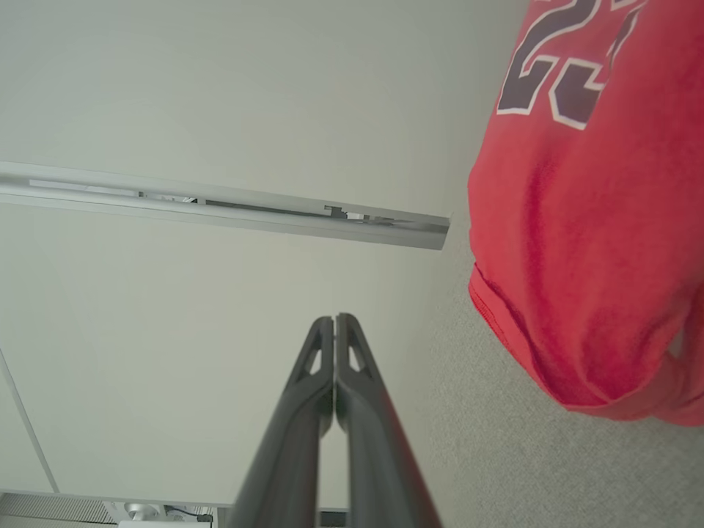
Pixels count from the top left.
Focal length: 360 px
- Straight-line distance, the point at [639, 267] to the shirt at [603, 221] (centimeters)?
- 2.4 centimeters.
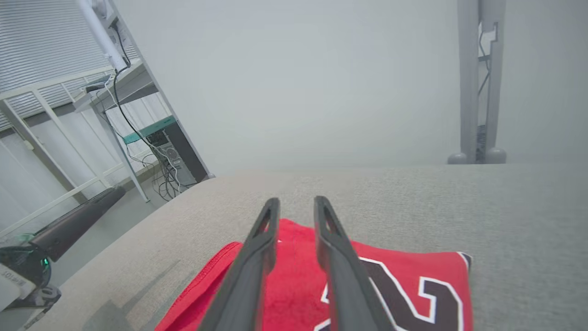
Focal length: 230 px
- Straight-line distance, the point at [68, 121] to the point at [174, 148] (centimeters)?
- 113.7 centimeters.
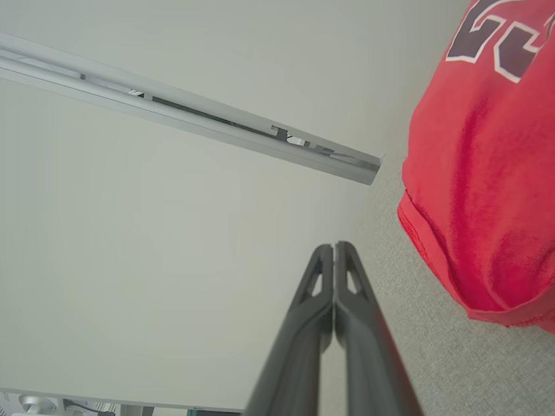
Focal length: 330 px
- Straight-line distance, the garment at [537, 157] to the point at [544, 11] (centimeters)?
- 9.2 centimeters.
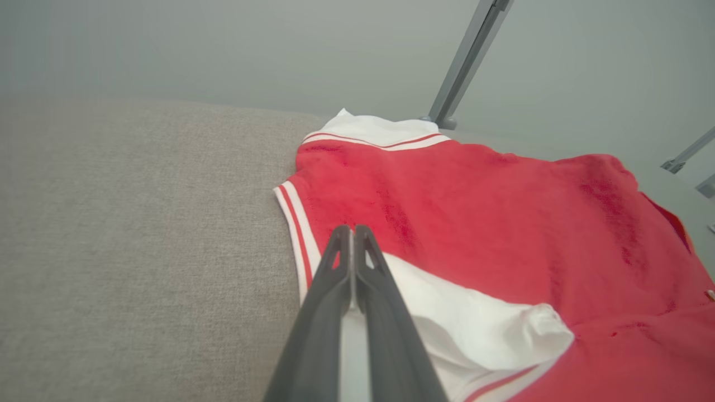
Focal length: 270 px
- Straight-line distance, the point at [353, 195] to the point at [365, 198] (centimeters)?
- 0.9 centimeters.
